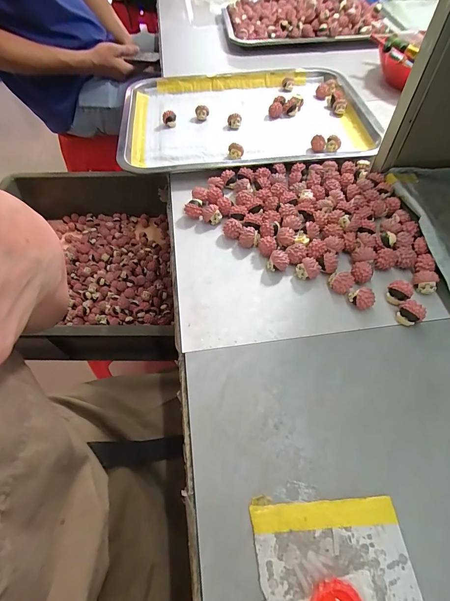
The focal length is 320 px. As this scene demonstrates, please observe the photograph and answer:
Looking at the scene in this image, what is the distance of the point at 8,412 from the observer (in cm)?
17.9

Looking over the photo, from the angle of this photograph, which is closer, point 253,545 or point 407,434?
point 253,545

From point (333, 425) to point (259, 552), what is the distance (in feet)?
0.31

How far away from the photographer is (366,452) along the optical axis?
0.22m

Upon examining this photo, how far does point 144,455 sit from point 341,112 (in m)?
0.54

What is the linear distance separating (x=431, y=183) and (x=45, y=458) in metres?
0.44

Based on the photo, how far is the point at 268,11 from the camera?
0.70 meters

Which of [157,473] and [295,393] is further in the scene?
[157,473]

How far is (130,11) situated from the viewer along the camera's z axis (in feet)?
6.12

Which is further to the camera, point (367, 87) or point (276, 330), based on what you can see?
point (367, 87)

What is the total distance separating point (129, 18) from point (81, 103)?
5.182 feet

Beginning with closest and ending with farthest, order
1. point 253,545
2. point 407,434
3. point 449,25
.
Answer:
point 253,545, point 407,434, point 449,25

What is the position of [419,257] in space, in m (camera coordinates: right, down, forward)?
(0.186, -0.041, 0.301)

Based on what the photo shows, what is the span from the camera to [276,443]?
22.6 centimetres

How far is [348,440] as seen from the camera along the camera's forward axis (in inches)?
8.81

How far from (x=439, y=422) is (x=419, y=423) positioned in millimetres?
14

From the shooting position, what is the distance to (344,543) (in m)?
0.19

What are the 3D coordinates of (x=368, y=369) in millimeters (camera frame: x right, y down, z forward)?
(116, 55, 255)

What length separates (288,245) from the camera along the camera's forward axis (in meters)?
0.32

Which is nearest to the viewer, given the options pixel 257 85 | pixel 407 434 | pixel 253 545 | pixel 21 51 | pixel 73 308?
pixel 253 545

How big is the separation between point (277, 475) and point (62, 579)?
0.511 ft

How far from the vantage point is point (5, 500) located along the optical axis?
0.17 metres

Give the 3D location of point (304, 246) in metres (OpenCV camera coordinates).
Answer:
(0.079, -0.054, 0.313)
